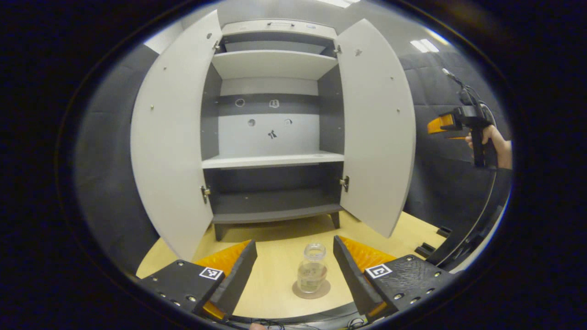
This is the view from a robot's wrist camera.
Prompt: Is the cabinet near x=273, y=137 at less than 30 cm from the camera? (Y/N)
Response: N.

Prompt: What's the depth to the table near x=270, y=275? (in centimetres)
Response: 29.4

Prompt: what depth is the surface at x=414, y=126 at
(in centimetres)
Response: 21.2

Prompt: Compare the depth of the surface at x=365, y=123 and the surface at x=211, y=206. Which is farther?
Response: surface at x=211, y=206

